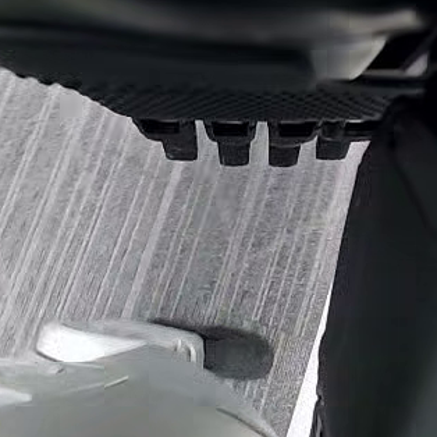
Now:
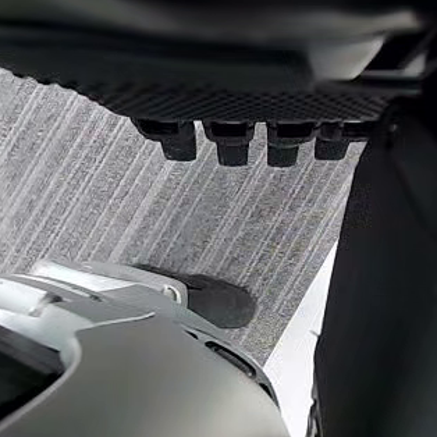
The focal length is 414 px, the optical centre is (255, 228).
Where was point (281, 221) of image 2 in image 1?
[283, 245]
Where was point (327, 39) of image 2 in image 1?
on the gripper
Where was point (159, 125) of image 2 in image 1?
on the gripper
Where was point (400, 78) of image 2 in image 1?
on the gripper
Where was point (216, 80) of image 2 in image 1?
on the gripper
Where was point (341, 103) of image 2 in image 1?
on the gripper
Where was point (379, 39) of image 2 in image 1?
on the gripper
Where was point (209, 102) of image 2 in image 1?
on the gripper
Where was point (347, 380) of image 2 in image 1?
on the gripper
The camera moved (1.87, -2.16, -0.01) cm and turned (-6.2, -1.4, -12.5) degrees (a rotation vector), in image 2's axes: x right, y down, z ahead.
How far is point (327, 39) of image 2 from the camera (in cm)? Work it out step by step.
Match in image 1: it moves with the camera, so can't triangulate
Depth ≈ 5.1 cm
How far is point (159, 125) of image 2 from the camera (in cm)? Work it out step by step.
Match in image 1: it moves with the camera, so can't triangulate
Depth ≈ 11.9 cm
